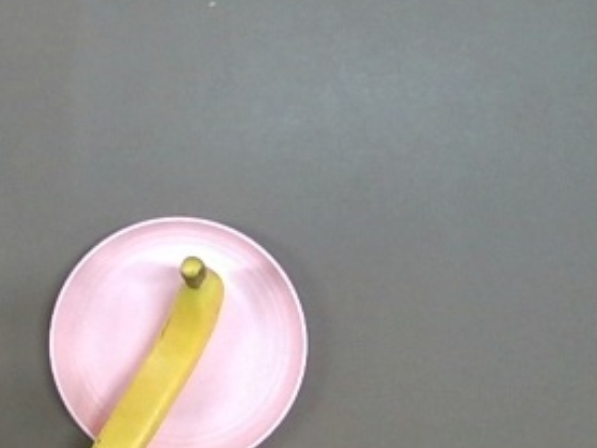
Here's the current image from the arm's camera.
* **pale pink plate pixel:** (253, 343)
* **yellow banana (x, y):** (158, 375)
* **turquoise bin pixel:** Turquoise bin not visible.
